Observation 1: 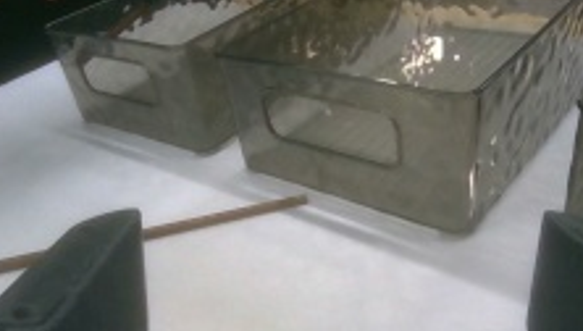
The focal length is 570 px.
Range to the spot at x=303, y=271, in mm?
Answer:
271 mm
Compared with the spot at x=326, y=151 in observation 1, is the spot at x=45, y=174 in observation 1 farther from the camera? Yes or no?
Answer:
Yes
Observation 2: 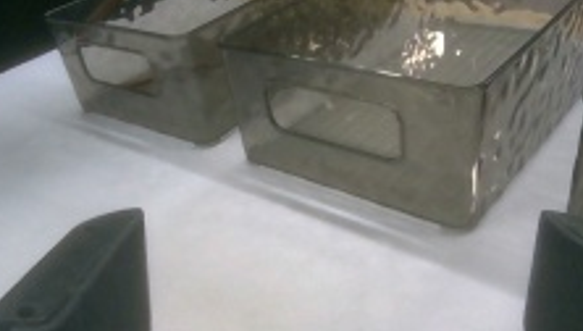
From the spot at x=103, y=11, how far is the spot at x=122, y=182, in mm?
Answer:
161 mm
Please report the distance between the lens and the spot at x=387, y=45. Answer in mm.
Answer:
457 mm
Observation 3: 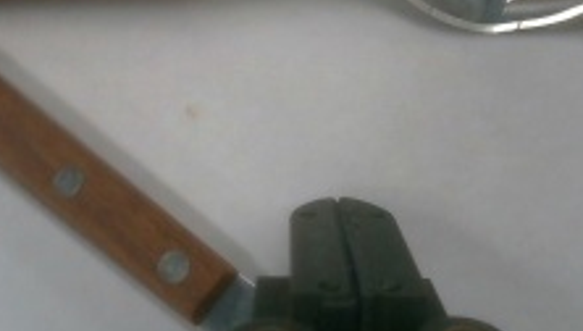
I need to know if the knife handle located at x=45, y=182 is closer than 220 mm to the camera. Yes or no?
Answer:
Yes
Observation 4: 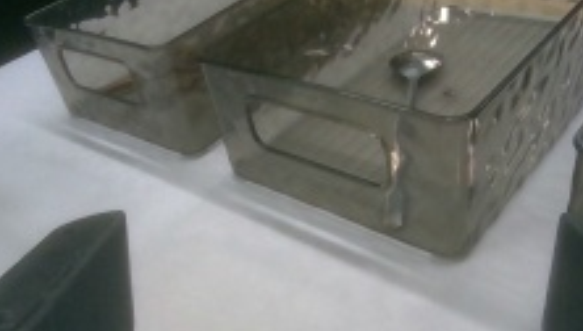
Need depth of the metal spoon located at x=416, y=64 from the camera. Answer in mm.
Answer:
404 mm
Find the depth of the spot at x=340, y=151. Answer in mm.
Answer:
339 mm
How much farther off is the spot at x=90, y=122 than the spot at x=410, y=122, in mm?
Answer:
203 mm
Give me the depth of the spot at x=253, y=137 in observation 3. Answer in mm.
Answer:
121 mm
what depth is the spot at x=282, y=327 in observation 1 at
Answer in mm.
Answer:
244 mm
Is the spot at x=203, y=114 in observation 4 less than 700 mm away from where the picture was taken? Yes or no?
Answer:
Yes
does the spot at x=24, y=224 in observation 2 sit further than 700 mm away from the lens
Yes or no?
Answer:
No
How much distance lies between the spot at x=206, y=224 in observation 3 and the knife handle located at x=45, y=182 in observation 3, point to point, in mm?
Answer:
33 mm
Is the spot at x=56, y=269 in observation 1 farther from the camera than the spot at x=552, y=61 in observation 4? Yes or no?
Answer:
No
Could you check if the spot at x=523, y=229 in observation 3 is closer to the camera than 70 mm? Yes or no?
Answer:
No
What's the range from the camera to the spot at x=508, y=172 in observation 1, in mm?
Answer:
290 mm
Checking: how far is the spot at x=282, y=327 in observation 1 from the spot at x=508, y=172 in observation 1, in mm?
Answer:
139 mm
